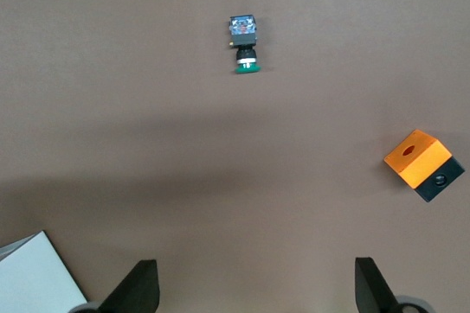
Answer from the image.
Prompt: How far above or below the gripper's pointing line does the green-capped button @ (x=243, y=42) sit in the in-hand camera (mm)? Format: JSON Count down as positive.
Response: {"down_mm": -164}

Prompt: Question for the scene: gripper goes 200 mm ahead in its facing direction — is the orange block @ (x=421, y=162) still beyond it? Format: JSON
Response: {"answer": true}

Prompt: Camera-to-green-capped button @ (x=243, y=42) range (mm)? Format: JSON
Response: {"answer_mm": 475}

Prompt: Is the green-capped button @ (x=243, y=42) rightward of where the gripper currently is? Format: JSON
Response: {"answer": false}

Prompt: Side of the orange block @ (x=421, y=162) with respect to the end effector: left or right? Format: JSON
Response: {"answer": "right"}

